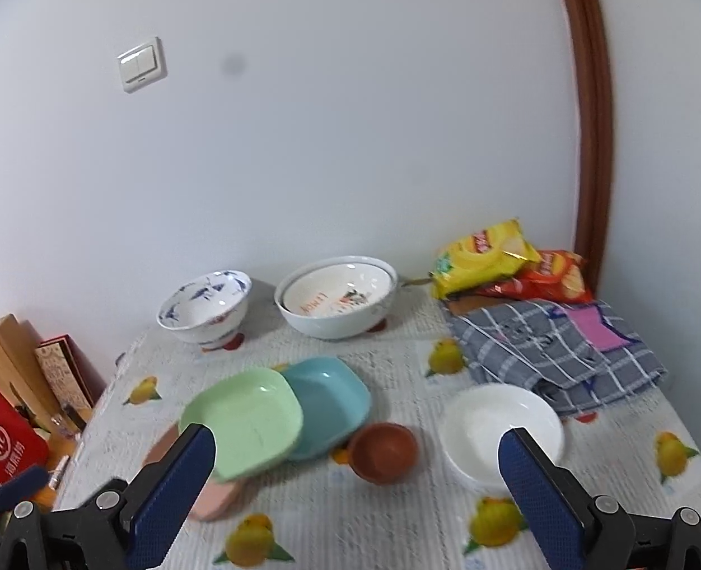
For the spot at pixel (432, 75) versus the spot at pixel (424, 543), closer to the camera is the spot at pixel (424, 543).
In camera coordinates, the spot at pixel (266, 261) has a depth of 65 cm.
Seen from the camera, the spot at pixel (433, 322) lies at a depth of 53 cm.
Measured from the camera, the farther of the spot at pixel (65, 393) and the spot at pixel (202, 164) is the spot at pixel (65, 393).
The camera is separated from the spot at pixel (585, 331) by 40 cm.
